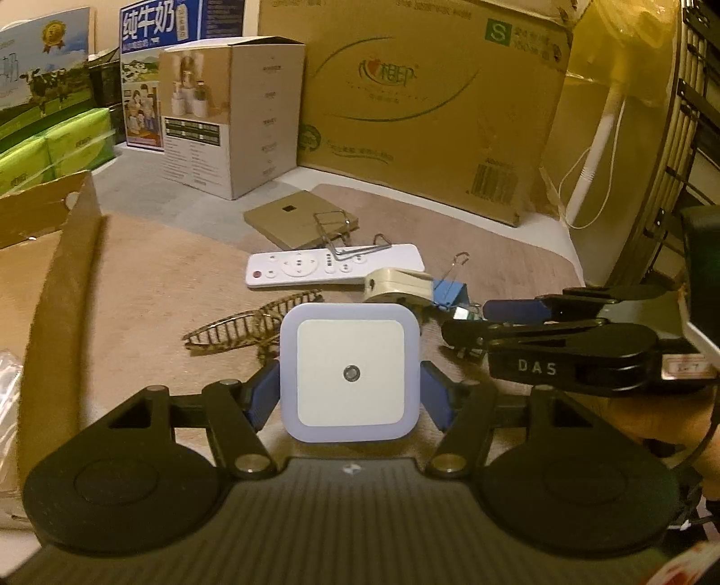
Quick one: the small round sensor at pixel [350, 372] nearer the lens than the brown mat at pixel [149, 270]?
yep
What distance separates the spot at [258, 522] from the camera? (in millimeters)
44mm
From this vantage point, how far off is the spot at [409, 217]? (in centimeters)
38.5cm
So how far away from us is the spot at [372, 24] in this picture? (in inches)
12.1in
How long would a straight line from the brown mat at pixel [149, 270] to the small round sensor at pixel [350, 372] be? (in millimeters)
223mm
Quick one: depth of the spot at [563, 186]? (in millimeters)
775mm
